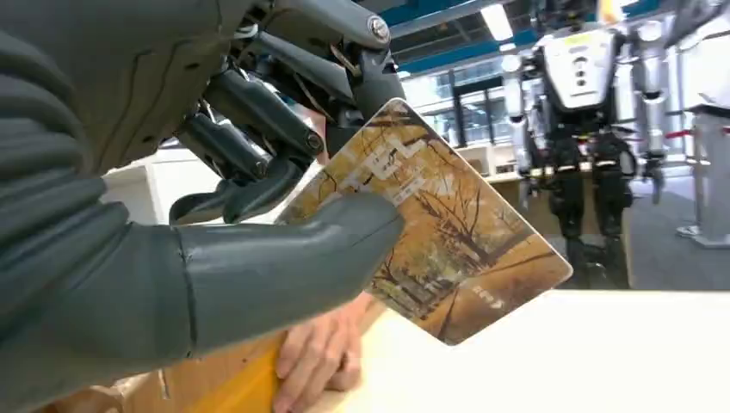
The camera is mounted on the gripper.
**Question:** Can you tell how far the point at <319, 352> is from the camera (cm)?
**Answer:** Roughly 29.0 centimetres.

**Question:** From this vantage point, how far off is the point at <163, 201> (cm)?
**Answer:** Roughly 47.0 centimetres.

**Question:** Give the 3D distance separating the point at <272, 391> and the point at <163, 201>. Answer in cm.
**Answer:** Roughly 30.6 centimetres.

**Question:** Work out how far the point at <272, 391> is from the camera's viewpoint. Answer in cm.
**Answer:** Roughly 28.6 centimetres.

